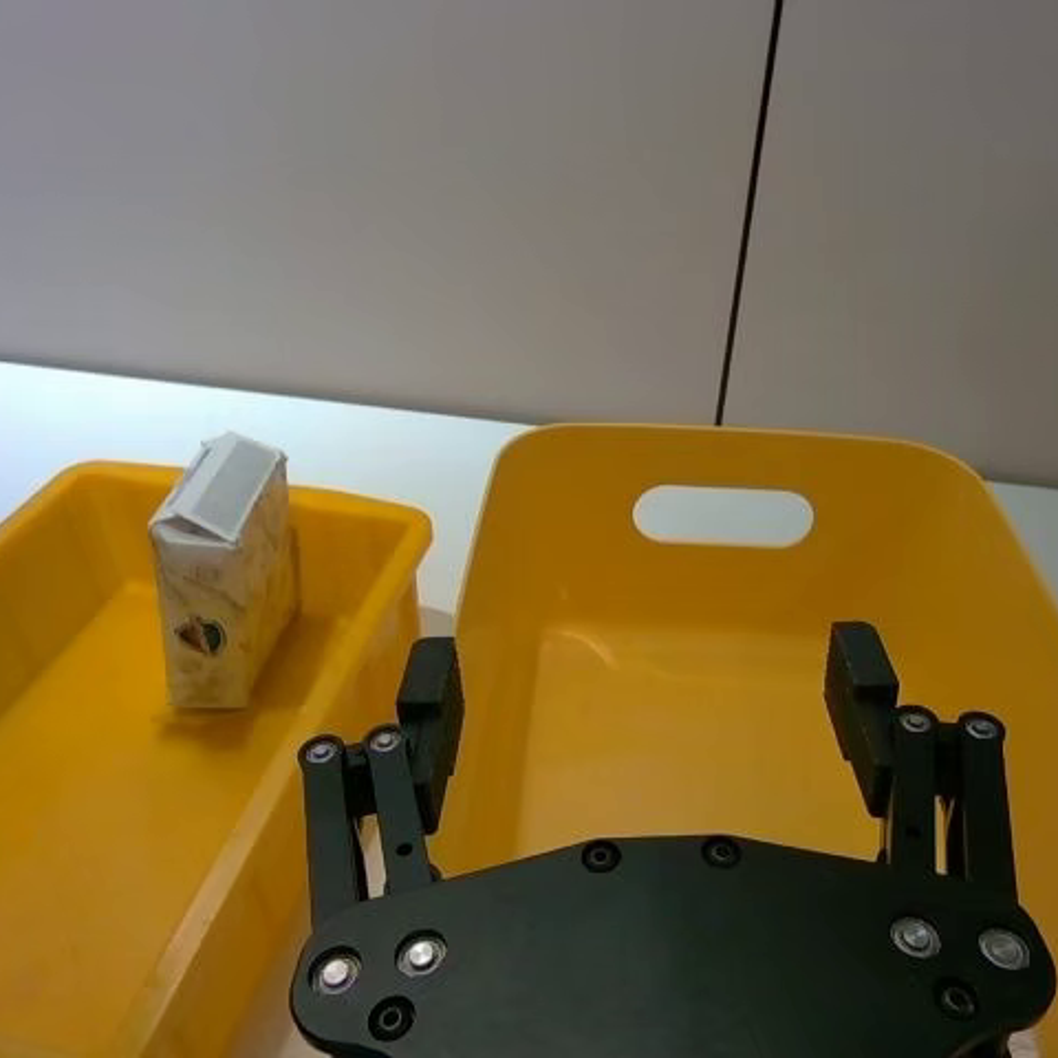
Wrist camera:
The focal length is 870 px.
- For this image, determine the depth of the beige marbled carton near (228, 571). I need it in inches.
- 12.3 in
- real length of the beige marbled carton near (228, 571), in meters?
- 0.112 m
